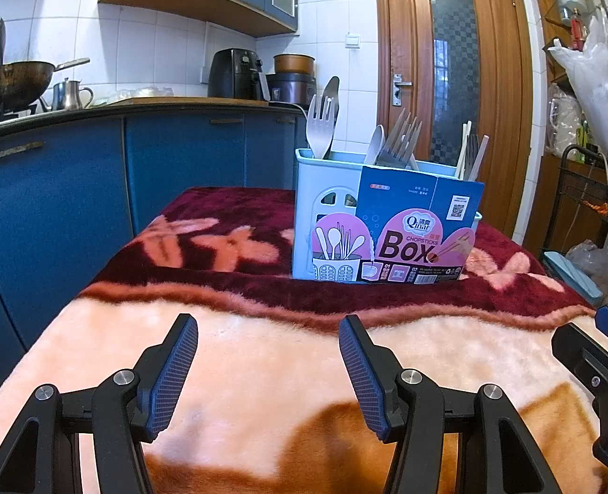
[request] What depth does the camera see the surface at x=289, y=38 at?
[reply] 1445 mm.
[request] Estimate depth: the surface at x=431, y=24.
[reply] 1098 mm.
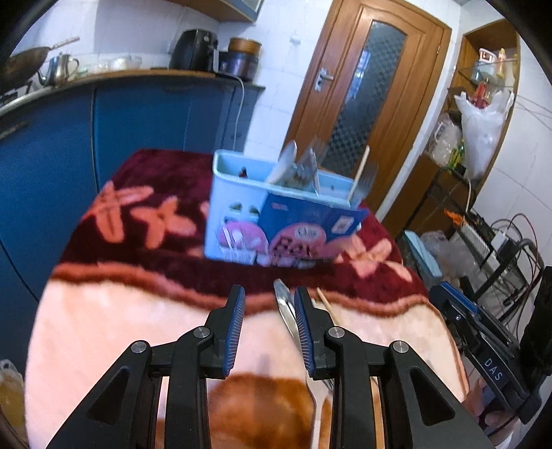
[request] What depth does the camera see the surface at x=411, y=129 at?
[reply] 1105 mm.
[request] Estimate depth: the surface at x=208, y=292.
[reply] 211 mm.
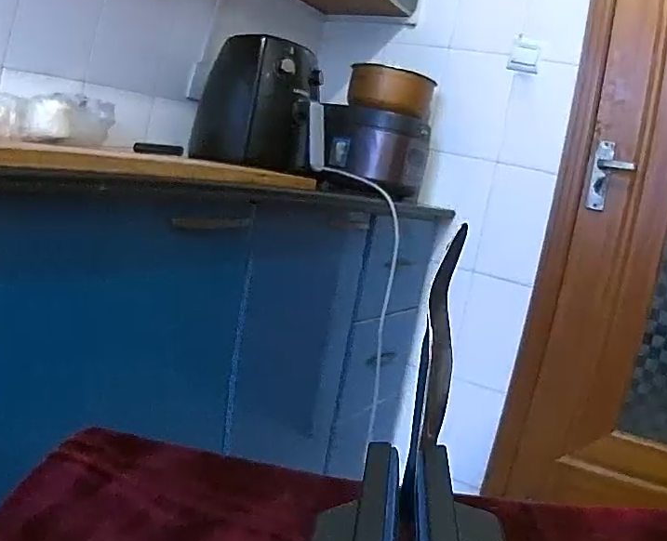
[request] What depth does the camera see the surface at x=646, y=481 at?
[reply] 1258 mm.
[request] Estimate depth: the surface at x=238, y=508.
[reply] 363 mm.
